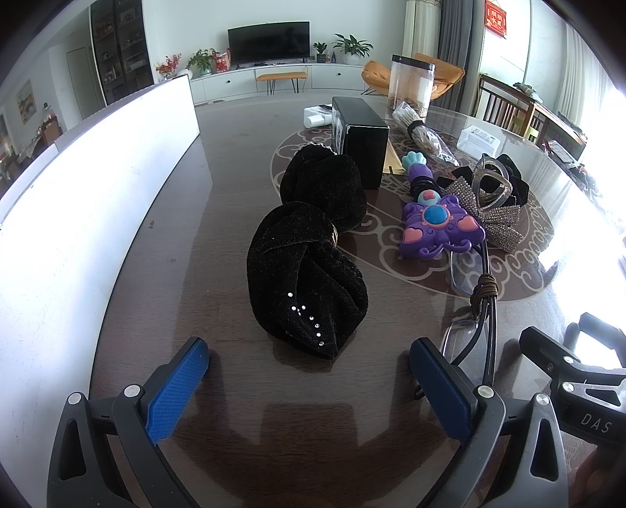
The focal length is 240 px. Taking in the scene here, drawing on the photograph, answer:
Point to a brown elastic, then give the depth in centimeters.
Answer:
(475, 309), 11.2 centimeters

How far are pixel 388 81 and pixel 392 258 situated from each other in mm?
2100

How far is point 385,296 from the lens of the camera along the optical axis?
134 millimetres

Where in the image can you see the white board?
(98,203)

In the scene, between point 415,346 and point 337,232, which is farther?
point 337,232

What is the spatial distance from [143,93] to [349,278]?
0.803ft

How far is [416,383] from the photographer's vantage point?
4.05 inches

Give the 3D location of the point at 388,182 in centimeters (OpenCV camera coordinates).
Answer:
(7.5, -8.1, 20.3)

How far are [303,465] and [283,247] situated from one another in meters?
0.099

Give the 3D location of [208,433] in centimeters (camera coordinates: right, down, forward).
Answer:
(-4.7, 7.8, 9.0)

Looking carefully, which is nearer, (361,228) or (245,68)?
(361,228)

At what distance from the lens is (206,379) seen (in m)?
0.106

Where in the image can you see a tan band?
(500, 224)

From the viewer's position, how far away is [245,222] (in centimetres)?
17.1

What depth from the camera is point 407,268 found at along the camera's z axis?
14.5cm

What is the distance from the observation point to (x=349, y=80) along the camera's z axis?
2030 millimetres

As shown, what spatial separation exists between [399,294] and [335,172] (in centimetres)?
7.9

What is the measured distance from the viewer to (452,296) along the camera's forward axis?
13.2 cm

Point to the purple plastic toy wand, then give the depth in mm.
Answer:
(438, 223), 133 mm

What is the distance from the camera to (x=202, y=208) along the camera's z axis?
184 millimetres
